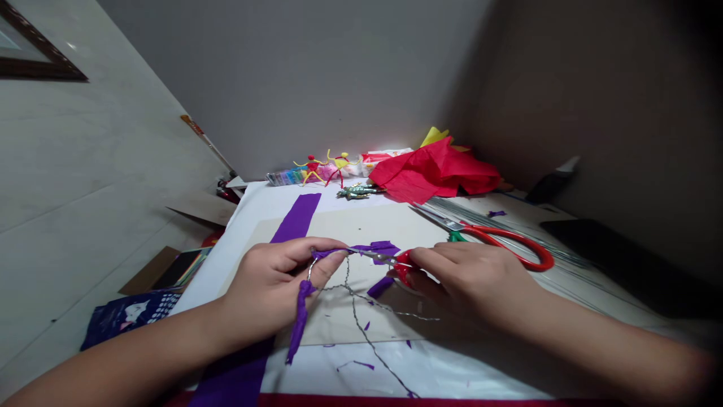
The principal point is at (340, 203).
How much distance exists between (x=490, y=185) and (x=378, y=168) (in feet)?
0.832

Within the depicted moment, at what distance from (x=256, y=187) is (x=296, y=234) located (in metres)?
0.374

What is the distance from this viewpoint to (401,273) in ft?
0.571

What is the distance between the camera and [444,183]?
420 millimetres

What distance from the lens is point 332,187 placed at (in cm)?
53.4

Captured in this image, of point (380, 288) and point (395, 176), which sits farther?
point (395, 176)

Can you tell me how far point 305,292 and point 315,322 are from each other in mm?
159

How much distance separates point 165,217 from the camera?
116.8 centimetres

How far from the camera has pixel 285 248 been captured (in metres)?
0.134

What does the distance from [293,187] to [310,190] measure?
6.8 cm

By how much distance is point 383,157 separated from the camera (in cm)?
51.7

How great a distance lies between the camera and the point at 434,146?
1.392 ft

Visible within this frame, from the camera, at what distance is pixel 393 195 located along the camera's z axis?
0.421 meters

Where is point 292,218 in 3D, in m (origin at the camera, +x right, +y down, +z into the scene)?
(-0.112, 0.046, 0.411)

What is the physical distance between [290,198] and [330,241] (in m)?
0.379

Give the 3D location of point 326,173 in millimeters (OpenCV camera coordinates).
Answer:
(-44, -131, 562)

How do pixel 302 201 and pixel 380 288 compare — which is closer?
pixel 380 288

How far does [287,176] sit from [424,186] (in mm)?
411

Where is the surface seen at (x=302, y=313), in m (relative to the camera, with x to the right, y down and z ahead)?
(-0.023, 0.090, 0.107)

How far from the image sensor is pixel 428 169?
0.432 m
